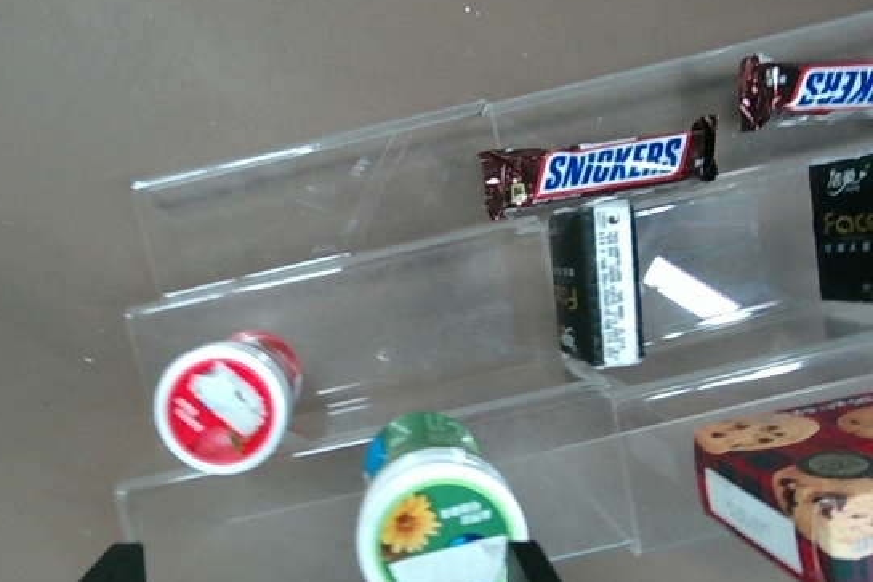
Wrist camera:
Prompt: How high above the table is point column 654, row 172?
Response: Roughly 4.8 cm.

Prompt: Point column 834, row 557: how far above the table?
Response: Roughly 22.7 cm.

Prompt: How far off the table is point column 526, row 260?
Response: Roughly 0.0 cm.

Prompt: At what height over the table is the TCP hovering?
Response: Roughly 26.9 cm.

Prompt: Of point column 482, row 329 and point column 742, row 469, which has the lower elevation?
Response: Point column 482, row 329.

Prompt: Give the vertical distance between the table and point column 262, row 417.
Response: Roughly 16.9 cm.

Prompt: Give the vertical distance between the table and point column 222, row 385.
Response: Roughly 16.9 cm.

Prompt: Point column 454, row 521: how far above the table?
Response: Roughly 23.1 cm.

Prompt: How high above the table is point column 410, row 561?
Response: Roughly 23.2 cm.

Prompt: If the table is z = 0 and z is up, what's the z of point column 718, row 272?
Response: Roughly 1.5 cm.

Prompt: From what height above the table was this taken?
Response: Roughly 42.0 cm.

